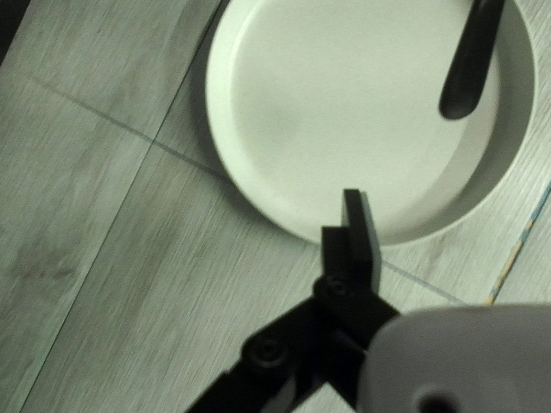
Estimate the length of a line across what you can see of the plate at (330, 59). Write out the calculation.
Physical span ≈ 24.3 cm
Edge pixels: (208, 117), (530, 117)
Apparent span = 530 - 208 = 322 px
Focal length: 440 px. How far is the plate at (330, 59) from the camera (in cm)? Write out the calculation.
Distance from the camera = focal length · physical span / apparent span = 440 · 24.3 / 322 = 33.2 cm
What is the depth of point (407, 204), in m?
0.352
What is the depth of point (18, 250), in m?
0.384
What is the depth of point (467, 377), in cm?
6.9
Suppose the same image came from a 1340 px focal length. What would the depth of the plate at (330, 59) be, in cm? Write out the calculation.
Distance from the camera = focal length · physical span / apparent span = 1340 · 24.3 / 322 = 101.1 cm
